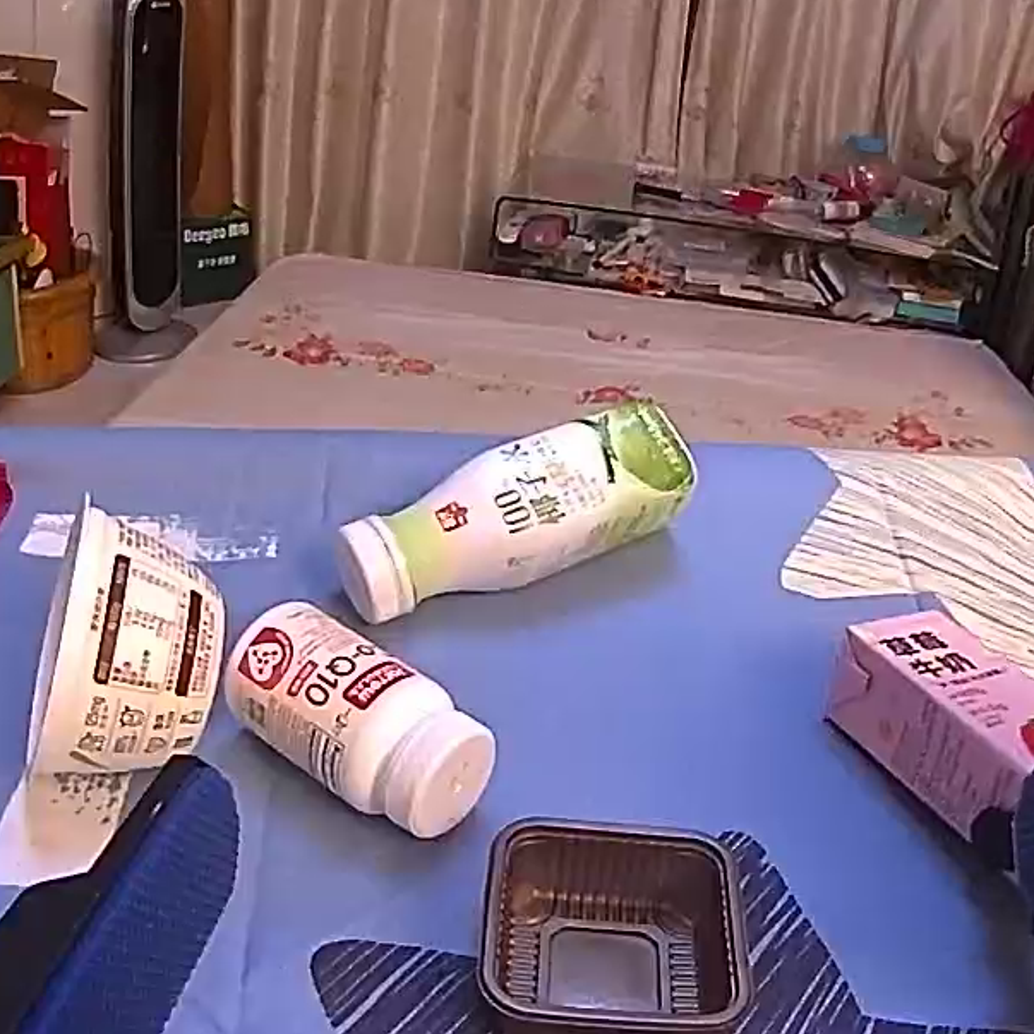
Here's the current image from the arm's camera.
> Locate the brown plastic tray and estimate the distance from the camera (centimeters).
[613, 926], 29 cm
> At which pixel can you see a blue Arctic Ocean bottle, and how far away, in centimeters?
This photo doesn't show any blue Arctic Ocean bottle.
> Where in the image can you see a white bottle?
[357, 712]
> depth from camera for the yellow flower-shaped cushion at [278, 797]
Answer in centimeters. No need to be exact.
No yellow flower-shaped cushion in view, so I can't say.
